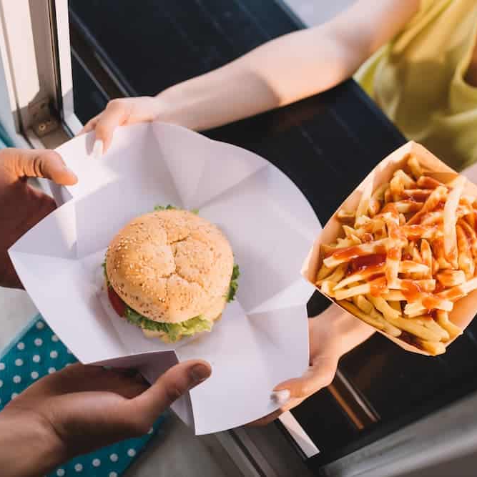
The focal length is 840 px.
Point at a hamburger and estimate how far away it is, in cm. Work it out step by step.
Position in the image: (169, 273)
Edge pixels: (108, 247), (231, 300)
Span in pixels = √((231 − 108)² + (300 − 247)²) = 134 px
Real span ≈ 11.6 cm
Distance from the camera = focal length × real span / span in pixels = 840 × 11.6 / 134 = 72.7 cm
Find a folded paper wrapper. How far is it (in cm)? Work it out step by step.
Position in the image: (219, 200)
Edge pixels: (58, 151), (303, 370)
Span in pixels = √((303 − 58)² + (370 − 151)²) = 329 px
Real span ≈ 29.9 cm
Distance from the camera = focal length × real span / span in pixels = 840 × 29.9 / 329 = 76.3 cm
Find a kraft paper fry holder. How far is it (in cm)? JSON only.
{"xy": [445, 176], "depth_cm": 71.0}
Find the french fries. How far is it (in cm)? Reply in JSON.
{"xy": [412, 256], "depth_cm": 65.3}
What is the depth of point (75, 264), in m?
0.76
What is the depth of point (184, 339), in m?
0.75
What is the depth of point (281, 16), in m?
0.92
